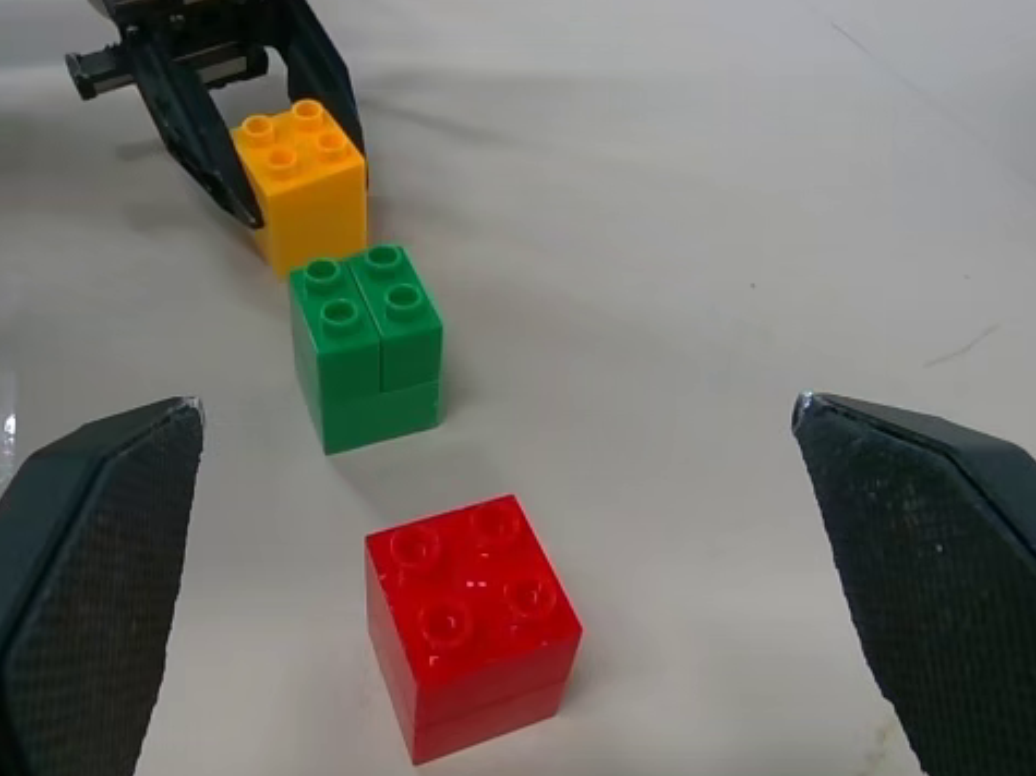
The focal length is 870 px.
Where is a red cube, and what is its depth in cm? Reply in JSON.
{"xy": [470, 617], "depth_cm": 14.4}
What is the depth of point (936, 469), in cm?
7.5
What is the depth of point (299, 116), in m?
0.25
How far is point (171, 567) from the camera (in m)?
0.09
